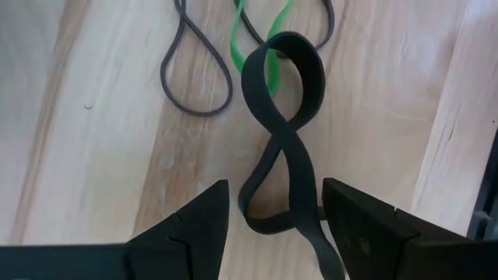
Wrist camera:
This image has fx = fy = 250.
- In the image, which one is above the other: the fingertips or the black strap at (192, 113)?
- The black strap at (192, 113)
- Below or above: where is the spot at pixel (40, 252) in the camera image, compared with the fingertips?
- Below
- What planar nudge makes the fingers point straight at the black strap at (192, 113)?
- Left 3.7cm, then up 2.9cm
